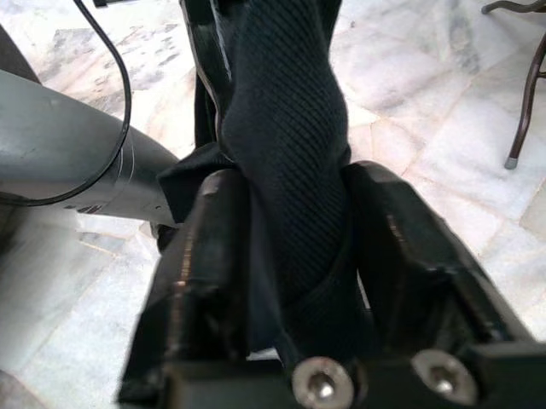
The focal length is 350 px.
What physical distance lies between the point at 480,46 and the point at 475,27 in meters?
0.08

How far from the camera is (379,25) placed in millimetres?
1132

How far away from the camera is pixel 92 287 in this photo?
865 mm

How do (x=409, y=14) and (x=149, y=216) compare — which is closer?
(x=149, y=216)

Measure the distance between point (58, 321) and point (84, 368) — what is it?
0.14 meters

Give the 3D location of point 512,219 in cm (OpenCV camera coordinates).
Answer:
(57.0, 4.7, 81.3)

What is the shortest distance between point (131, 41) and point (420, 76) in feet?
3.15

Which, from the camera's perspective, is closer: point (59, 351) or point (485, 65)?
point (59, 351)

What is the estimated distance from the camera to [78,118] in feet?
0.89

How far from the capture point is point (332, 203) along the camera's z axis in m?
0.07

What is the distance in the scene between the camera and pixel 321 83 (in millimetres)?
69

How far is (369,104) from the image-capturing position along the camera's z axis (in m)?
0.99

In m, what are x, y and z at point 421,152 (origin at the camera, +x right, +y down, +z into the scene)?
(0.392, -0.125, 0.911)

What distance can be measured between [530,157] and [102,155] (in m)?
1.00

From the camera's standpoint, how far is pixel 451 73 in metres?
1.01

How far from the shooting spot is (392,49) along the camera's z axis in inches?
42.37

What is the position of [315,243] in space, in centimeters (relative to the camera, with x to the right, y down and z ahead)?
(0.9, 0.9, 7.5)

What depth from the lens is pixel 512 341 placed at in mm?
66

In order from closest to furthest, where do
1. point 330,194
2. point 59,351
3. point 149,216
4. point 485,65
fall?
1. point 330,194
2. point 149,216
3. point 59,351
4. point 485,65

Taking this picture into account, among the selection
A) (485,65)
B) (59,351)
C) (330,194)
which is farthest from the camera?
(485,65)

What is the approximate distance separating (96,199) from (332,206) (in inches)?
11.04

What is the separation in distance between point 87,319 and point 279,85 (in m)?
0.95
